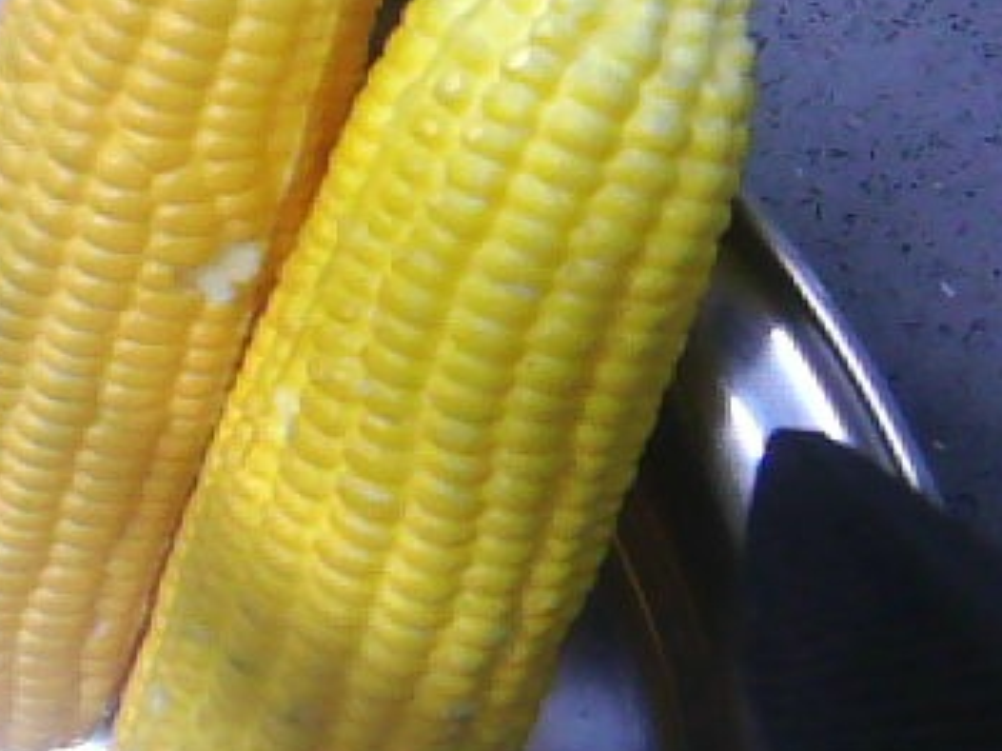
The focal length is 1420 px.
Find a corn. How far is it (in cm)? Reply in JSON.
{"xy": [466, 346], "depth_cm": 13.0}
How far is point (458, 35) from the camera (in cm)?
13.6
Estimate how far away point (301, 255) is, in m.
0.155
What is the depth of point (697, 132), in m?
0.134
